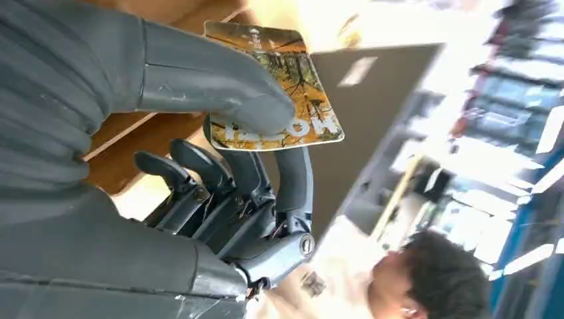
**please estimate depth for the spot at pixel (266,21)
Tell me briefly.**
Maybe 0.452 metres.

**The spot at pixel (360,168): less than 0.5 metres from camera? (Y/N)**
Y.

**The spot at pixel (266,21) from the spot at pixel (360,168), distance? Tell me briefly.**
It comes to 0.286 metres.

